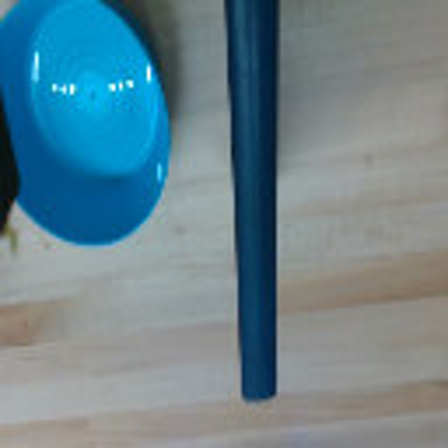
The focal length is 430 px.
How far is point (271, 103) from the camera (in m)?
0.164
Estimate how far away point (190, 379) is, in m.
0.413
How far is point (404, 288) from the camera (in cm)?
36.2
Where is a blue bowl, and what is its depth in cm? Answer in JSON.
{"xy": [85, 120], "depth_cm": 31.4}
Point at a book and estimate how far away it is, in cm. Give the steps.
Location: (253, 194)
Edges: (236, 199), (274, 199)
Size in the image = 274 - 236 = 38 px
Physical size ≈ 1.6 cm
Depth = focal length × physical size / size in the image = 430 × 1.6 / 38 = 18.1 cm
